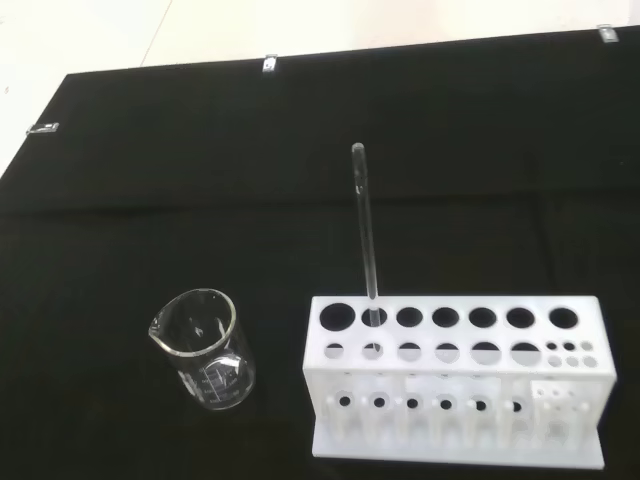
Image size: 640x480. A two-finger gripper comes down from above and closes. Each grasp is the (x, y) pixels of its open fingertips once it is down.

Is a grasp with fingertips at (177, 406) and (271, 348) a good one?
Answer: No

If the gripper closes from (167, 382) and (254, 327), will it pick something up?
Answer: Yes

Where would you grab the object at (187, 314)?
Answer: [[152, 367], [250, 318]]

